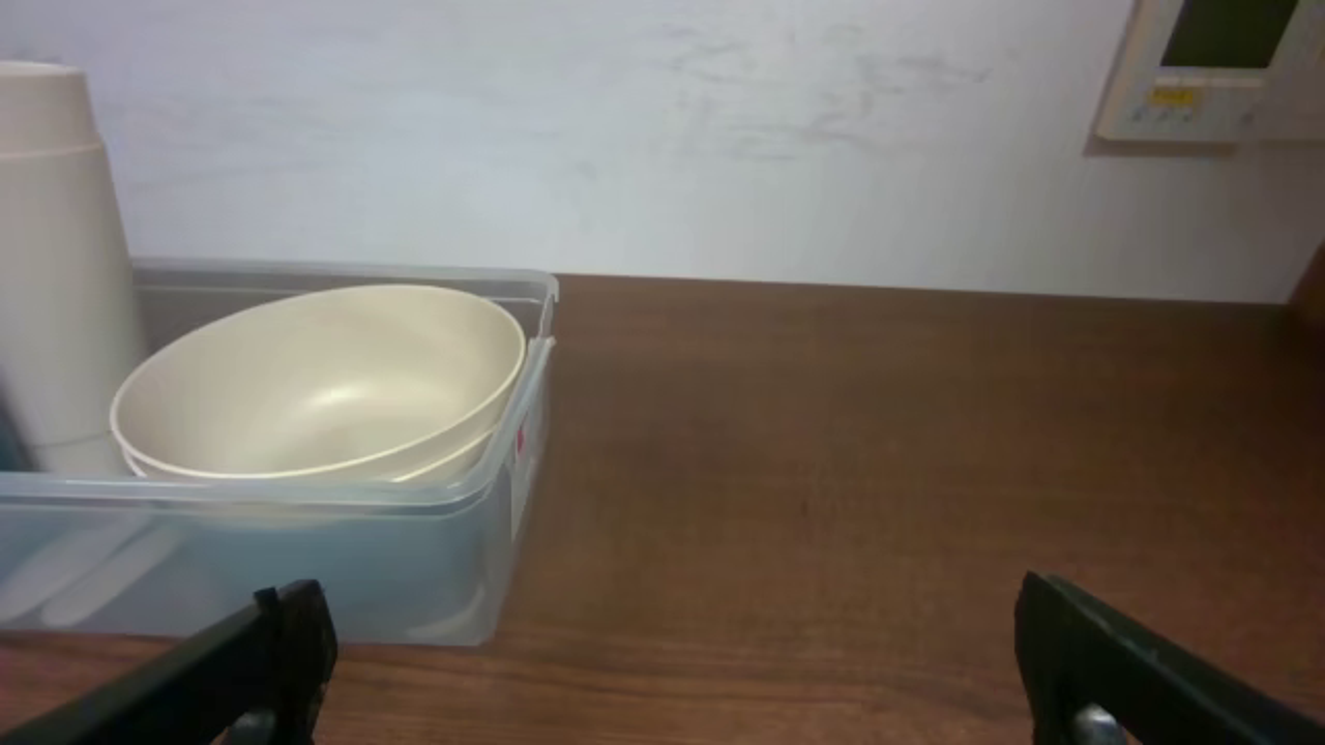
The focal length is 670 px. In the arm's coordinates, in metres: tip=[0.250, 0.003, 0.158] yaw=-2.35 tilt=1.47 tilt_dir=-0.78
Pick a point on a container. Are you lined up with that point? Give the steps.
Container: at (135, 555)
Spot straight below the gripper: below the image
Error right in the image ~ -0.188 m
Error up in the image ~ 0.109 m
Image right, in the arm's axes = (cos(yaw), sin(yaw)) = (cos(-2.35), sin(-2.35)) = (-0.703, -0.711)
Image up, in the arm's axes = (-sin(yaw), cos(yaw)) = (0.711, -0.703)
Move = error right * image right + error up * image up = -0.188 * (-0.703, -0.711) + 0.109 * (0.711, -0.703) = (0.210, 0.057) m
Goal = tip + move = (0.250, 0.003) + (0.210, 0.057) = (0.460, 0.060) m
Distance to move = sqrt(0.210**2 + 0.057**2) = 0.218 m
Lined up (within 0.02 m)? 0.218 >= 0.02, so no
